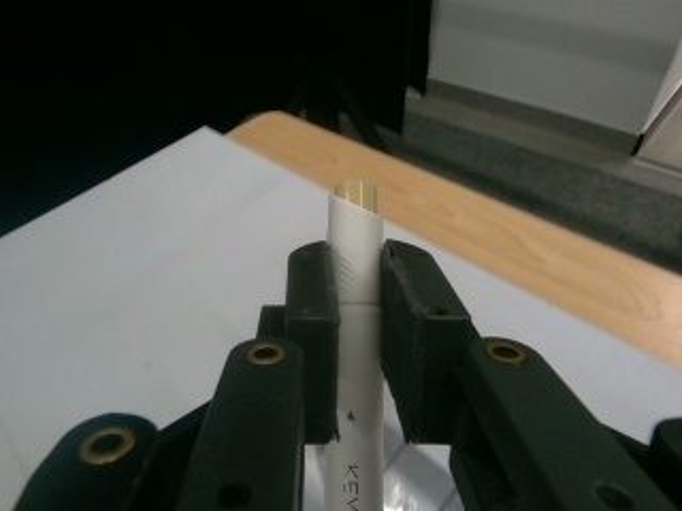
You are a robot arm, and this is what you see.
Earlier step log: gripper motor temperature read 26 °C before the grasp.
does the point at <452, 177> sit further than 40 inches away from the lens
Write 1 for yes and 0 for no.
1
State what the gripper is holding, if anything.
A white, pen-like tube
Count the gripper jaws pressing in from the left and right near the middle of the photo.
There are two gripper jaws.
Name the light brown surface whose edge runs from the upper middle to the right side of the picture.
It is a wooden tabletop.
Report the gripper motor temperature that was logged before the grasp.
26 °C
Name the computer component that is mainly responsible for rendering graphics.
The GPU (graphics processing unit)
